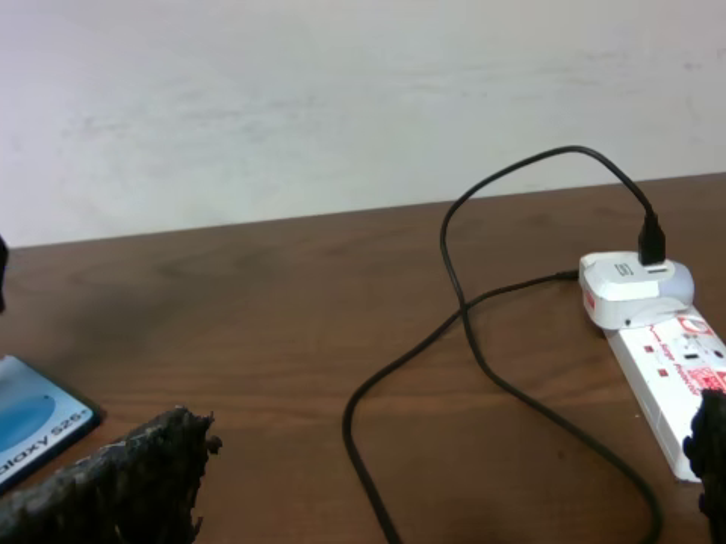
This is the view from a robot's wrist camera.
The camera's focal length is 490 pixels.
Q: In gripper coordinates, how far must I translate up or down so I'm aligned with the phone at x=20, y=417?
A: down: 16.9 cm
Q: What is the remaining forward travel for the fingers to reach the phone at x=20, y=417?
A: 19.8 cm
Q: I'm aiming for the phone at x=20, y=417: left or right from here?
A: left
